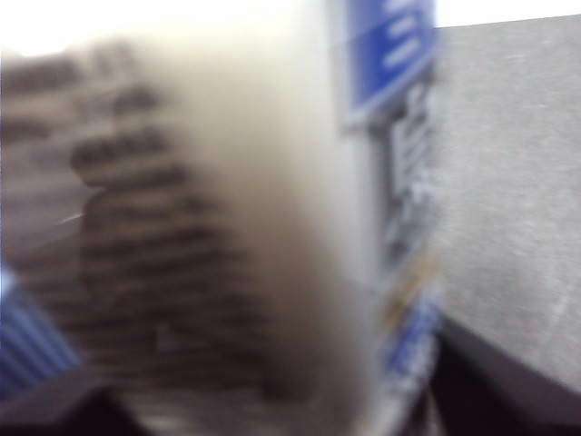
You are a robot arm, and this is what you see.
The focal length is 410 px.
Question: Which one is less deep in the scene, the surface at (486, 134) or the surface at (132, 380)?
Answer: The surface at (132, 380)

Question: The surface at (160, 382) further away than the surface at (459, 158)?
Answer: No

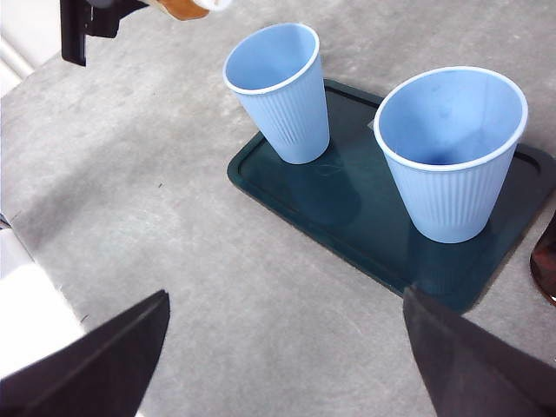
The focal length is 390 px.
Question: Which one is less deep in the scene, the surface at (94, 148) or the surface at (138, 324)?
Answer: The surface at (138, 324)

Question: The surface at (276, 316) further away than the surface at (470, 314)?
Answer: Yes

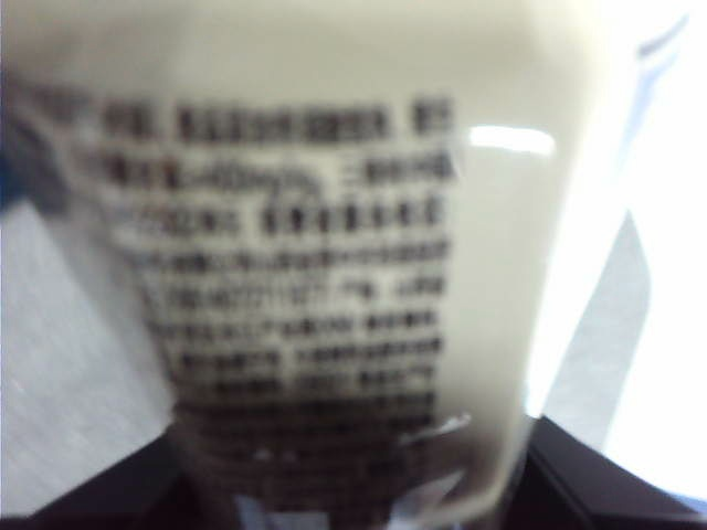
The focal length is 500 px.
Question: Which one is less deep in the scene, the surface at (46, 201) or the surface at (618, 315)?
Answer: The surface at (46, 201)

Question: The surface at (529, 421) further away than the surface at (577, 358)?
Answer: No

